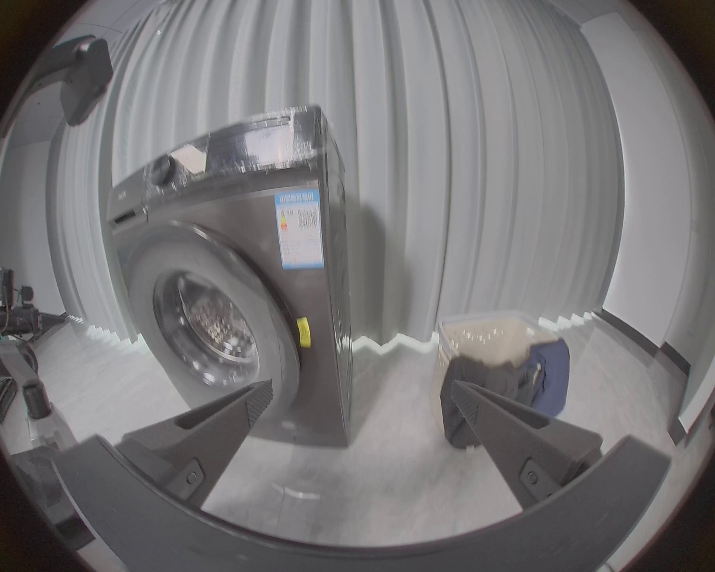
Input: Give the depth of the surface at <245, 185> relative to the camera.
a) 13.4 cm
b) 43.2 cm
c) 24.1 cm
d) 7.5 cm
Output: c
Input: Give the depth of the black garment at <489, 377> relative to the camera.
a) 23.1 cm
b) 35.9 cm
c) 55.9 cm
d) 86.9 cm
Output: b
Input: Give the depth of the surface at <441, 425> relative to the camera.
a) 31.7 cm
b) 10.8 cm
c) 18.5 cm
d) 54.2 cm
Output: d
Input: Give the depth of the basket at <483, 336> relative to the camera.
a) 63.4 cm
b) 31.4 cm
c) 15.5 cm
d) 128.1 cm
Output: a
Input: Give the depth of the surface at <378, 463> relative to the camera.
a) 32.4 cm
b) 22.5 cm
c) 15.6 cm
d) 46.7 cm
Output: d
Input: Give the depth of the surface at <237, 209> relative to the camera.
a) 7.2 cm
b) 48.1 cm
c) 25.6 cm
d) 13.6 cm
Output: c
